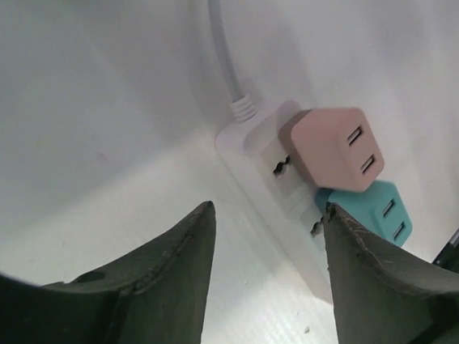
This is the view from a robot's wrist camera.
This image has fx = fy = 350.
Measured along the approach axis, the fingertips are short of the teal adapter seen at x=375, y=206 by two centimetres.
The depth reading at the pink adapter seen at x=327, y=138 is seventeen centimetres.
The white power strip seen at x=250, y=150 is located five centimetres from the end effector's fingertips.
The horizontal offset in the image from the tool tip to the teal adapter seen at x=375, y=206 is six centimetres to the right.
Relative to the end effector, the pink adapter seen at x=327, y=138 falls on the right.
